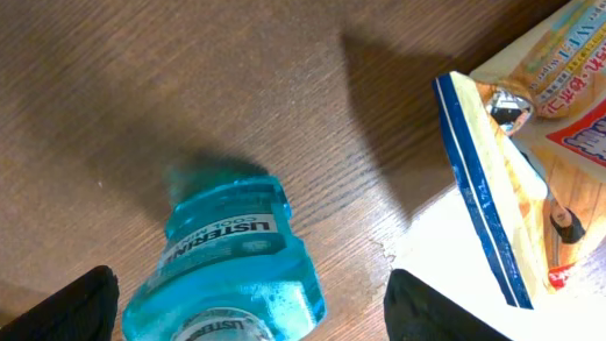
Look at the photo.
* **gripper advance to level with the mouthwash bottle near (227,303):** 1.6 centimeters.
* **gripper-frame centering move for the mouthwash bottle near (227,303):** Left: 0.7 centimeters, then down: 2.3 centimeters.
